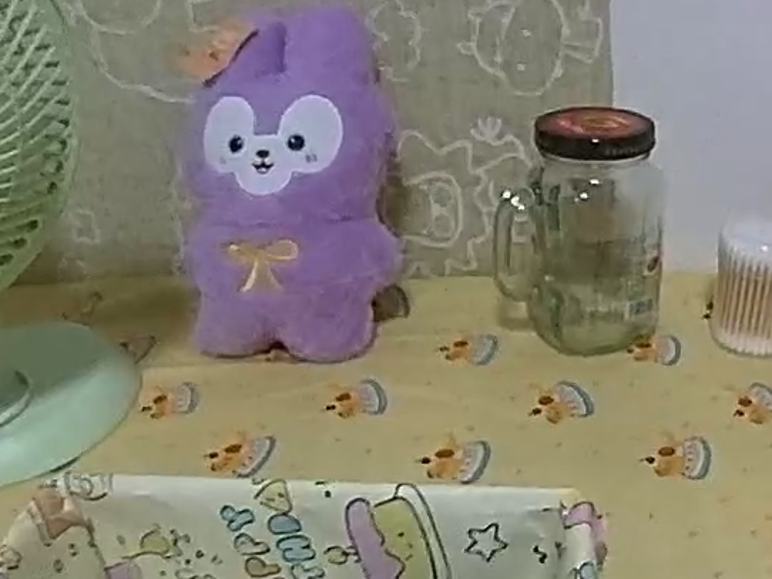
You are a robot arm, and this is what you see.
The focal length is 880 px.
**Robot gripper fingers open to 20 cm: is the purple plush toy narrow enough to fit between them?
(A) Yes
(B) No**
(A) Yes

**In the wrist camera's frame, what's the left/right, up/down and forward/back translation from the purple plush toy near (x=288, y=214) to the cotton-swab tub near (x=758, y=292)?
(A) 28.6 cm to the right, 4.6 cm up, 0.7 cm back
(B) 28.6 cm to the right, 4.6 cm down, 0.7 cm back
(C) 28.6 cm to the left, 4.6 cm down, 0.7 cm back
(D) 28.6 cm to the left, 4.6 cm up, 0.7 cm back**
(B) 28.6 cm to the right, 4.6 cm down, 0.7 cm back

